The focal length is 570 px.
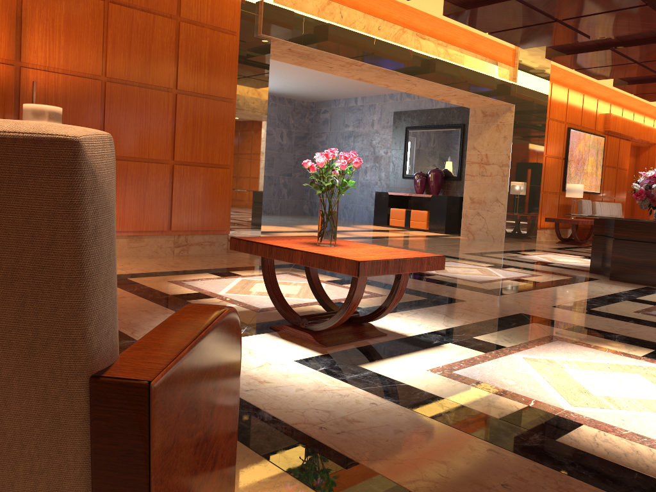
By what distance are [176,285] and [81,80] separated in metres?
2.48

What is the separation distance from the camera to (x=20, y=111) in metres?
5.35

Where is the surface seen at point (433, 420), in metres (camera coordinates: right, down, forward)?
(0.41, 0.78, 2.23)

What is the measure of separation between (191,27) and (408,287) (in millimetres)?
3823

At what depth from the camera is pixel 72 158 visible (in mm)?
831

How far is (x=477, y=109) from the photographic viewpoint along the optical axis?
11.8 metres

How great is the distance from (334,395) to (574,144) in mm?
12372

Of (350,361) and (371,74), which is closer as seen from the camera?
(350,361)

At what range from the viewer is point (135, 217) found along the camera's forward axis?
20.3 ft

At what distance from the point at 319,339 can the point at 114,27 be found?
4332mm

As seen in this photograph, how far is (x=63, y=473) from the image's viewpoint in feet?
3.06

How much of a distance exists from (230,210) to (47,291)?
6.21m

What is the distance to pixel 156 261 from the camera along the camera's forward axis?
19.7ft

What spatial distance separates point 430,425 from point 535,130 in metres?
10.8

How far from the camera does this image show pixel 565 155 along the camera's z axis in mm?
12969

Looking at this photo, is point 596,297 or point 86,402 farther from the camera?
point 596,297

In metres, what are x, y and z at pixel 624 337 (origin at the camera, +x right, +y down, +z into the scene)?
(2.00, 0.77, 3.82)

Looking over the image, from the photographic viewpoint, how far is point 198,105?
21.6 ft

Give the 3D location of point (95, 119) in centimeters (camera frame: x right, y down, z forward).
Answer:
(-239, -106, 582)

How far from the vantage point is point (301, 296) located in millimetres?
4570

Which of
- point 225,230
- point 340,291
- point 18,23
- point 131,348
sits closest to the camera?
point 131,348

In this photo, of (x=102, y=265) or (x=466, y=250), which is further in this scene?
(x=466, y=250)

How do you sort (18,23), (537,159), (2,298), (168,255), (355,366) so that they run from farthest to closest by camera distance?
(537,159) → (168,255) → (18,23) → (355,366) → (2,298)
